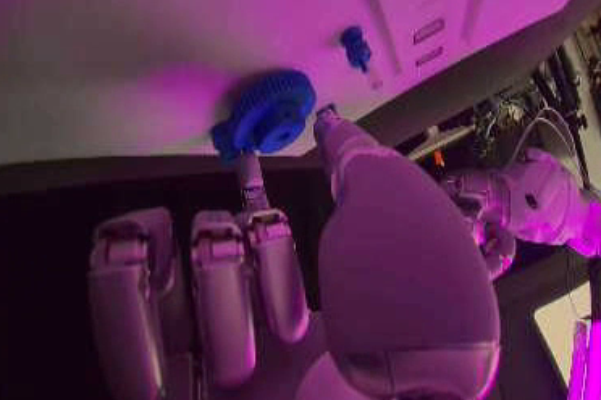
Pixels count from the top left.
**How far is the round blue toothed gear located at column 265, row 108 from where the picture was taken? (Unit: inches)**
about 5.0 in

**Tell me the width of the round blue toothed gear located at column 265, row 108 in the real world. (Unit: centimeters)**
about 4.2 cm

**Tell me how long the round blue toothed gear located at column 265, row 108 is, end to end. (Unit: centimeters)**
about 7.4 cm

